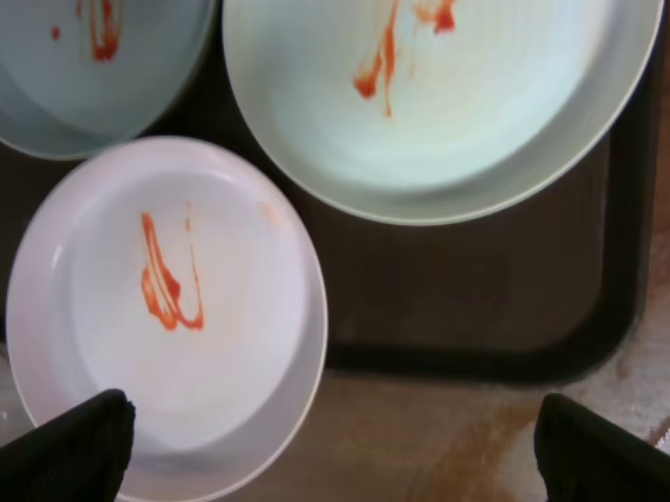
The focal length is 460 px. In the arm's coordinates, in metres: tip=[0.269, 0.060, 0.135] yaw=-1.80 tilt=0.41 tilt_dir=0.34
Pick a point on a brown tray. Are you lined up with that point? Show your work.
Brown tray: at (495, 298)
Spot straight below the gripper: (397, 294)
Offset right in the picture: about 0.048 m
Offset up in the picture: about 0.000 m
Picture right, in the arm's axes = (cos(yaw), sin(yaw)) = (cos(-1.80), sin(-1.80)) = (-0.227, -0.974)
Picture up, in the arm's axes = (-sin(yaw), cos(yaw)) = (0.974, -0.227)
Move = offset right * picture right + offset up * picture up = 0.048 * (-0.227, -0.974) + 0.000 * (0.974, -0.227) = (-0.011, -0.047) m
Target = tip + move = (0.269, 0.060) + (-0.011, -0.047) = (0.258, 0.013) m
Length of the move = sqrt((-0.011)^2 + (-0.047)^2) = 0.048 m
Lined up (within 0.02 m)? 0.048 >= 0.02, so no
